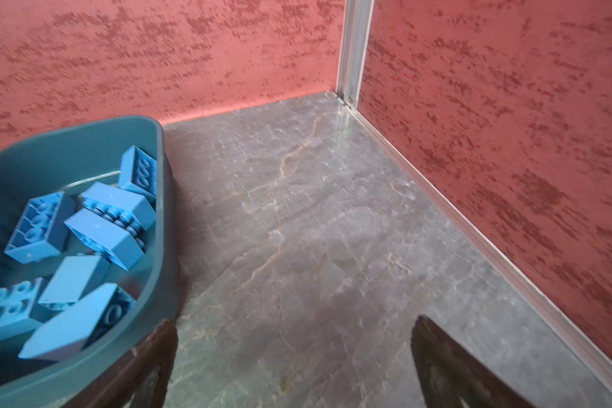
Q: Is the width of the light blue sloped plastic brick at pixel (39, 235) shorter than 1 in?
A: No.
Q: what sideways direction should the light blue sloped plastic brick at pixel (39, 235) move in to be centred in the image horizontally?
A: Right.
Q: On the screen, to get to the dark teal plastic tub at pixel (62, 159), which vertical direction does the light blue sloped plastic brick at pixel (39, 235) need to take?
A: Up.
